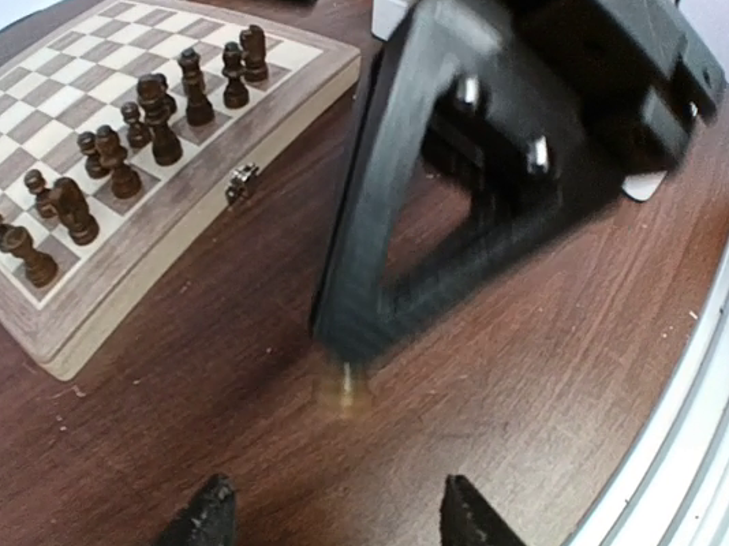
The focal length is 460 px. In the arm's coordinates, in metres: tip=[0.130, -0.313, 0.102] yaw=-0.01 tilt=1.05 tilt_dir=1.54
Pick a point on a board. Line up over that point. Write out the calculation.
Board: at (17, 124)
Spot straight below the gripper: (329, 522)
Offset right in the image: about -0.229 m
Offset up in the image: about 0.221 m
Image right, in the arm's axes = (cos(yaw), sin(yaw)) = (cos(-0.01), sin(-0.01)) = (1.000, -0.010)
Image up, in the arm's axes = (-sin(yaw), cos(yaw)) = (0.010, 1.000)
Move = offset right * image right + offset up * image up = -0.229 * (1.000, -0.010) + 0.221 * (0.010, 1.000) = (-0.227, 0.223) m
New position = tip + move = (0.130, -0.313) + (-0.227, 0.223) = (-0.097, -0.090) m
Length of the move = sqrt((-0.227)^2 + 0.223^2) = 0.318 m
Lined up before the move (within 0.02 m)? 0.318 >= 0.02, so no
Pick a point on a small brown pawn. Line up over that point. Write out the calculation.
Small brown pawn: at (126, 182)
Spot straight below the gripper: (329, 522)
Offset right in the image: about -0.111 m
Offset up in the image: about 0.151 m
Image right, in the arm's axes = (cos(yaw), sin(yaw)) = (cos(-0.01), sin(-0.01)) = (1.000, -0.010)
Image up, in the arm's axes = (-sin(yaw), cos(yaw)) = (0.010, 1.000)
Move = offset right * image right + offset up * image up = -0.111 * (1.000, -0.010) + 0.151 * (0.010, 1.000) = (-0.109, 0.152) m
New position = tip + move = (0.130, -0.313) + (-0.109, 0.152) = (0.021, -0.161) m
Length of the move = sqrt((-0.109)^2 + 0.152^2) = 0.187 m
Lined up before the move (within 0.02 m)? 0.187 >= 0.02, so no
